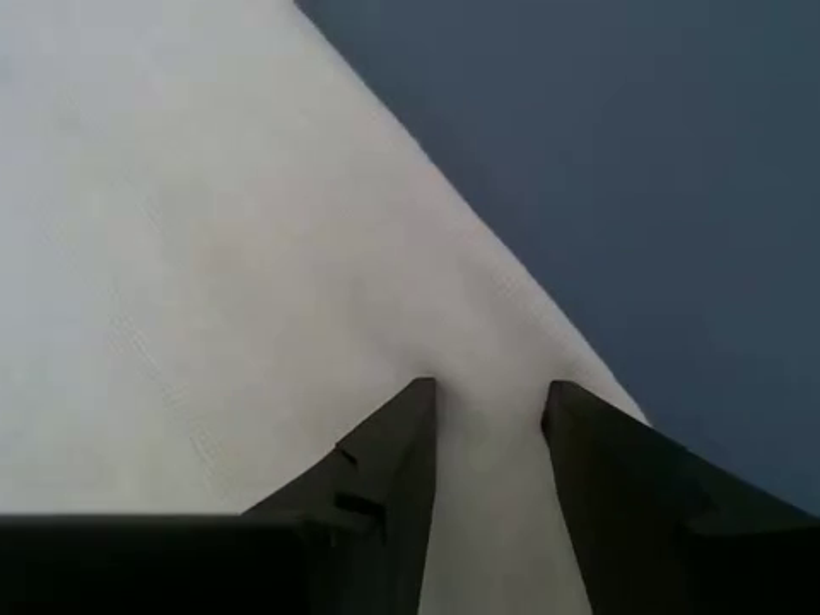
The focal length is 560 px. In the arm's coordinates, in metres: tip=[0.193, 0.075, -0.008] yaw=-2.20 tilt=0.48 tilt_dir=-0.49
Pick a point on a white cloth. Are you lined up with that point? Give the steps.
White cloth: at (193, 257)
Spot straight below the gripper: (489, 403)
Gap right in the image ≈ -0.061 m
Gap up in the image ≈ 0.030 m
Image right, in the arm's axes = (cos(yaw), sin(yaw)) = (cos(-2.20), sin(-2.20)) = (-0.589, -0.808)
Image up, in the arm's axes = (-sin(yaw), cos(yaw)) = (0.808, -0.589)
Move = gap right × image right + gap up × image up = -0.061 × (-0.589, -0.808) + 0.030 × (0.808, -0.589) = (0.060, 0.032) m
Goal = tip + move = (0.193, 0.075) + (0.060, 0.032) = (0.253, 0.107) m
Length of the move = √(0.060² + 0.032²) = 0.068 m
Lined up (within 0.02 m)? 0.068 ≥ 0.02, so no
